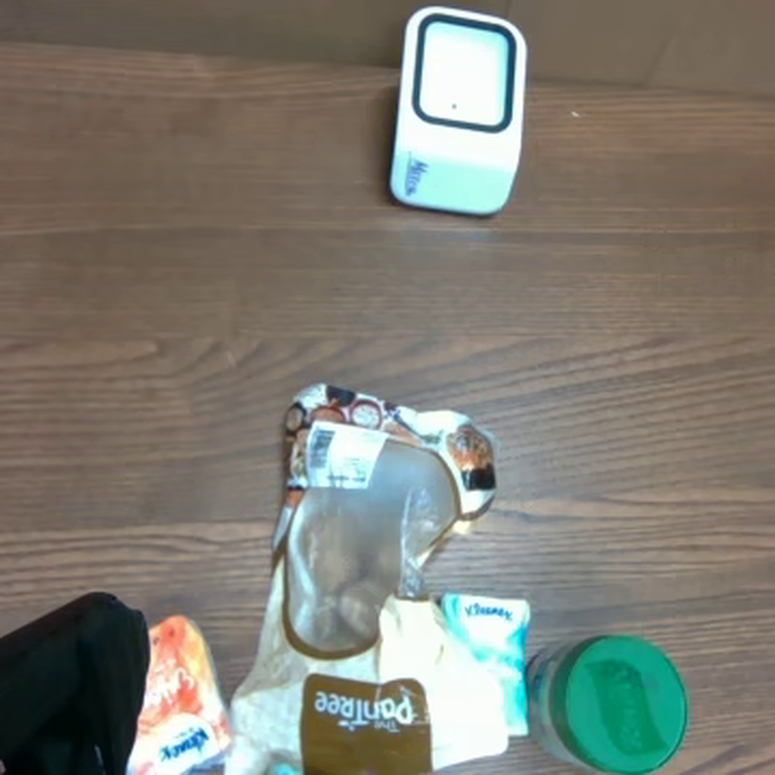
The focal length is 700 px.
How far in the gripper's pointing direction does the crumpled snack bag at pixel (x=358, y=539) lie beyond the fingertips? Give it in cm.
24.5 centimetres
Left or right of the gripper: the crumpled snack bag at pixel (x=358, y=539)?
Left
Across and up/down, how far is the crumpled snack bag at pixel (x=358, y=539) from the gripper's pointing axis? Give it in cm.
6.3 centimetres left; 17.6 centimetres down
